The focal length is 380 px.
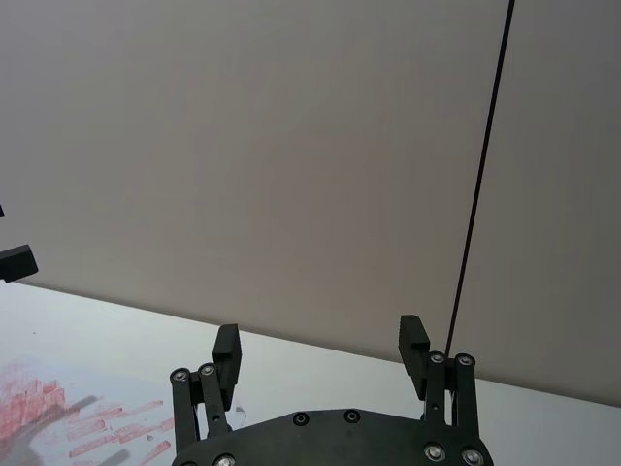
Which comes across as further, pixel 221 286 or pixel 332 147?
pixel 221 286

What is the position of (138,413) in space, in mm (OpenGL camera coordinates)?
(-172, -181, -382)

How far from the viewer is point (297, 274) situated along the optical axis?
1.480 feet

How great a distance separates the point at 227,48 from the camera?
376 millimetres

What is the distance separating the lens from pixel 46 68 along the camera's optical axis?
436 millimetres

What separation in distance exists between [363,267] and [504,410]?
0.204 meters

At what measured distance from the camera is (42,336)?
481mm

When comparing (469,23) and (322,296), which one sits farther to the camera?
(322,296)

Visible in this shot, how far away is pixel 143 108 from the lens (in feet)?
1.418

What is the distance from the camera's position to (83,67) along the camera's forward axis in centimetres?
42.7

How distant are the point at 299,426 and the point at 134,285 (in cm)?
49.1

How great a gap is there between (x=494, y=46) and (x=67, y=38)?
0.435 m

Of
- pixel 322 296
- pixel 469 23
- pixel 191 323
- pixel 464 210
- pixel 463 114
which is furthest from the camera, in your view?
pixel 191 323

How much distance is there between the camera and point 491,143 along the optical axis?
329 millimetres

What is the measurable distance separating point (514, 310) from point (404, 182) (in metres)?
0.177

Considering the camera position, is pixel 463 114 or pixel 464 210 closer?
pixel 463 114

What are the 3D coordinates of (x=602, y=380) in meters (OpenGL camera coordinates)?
(0.304, -0.152, -0.393)

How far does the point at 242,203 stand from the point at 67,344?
0.283 meters

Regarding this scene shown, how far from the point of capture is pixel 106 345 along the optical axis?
0.470 m

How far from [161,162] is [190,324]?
0.213m

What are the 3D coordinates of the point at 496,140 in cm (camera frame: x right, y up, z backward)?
(16.1, 8.0, -32.7)

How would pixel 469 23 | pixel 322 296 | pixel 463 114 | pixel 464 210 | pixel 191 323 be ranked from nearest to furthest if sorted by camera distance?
pixel 469 23 → pixel 463 114 → pixel 464 210 → pixel 322 296 → pixel 191 323

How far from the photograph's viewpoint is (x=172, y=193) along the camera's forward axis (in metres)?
0.458
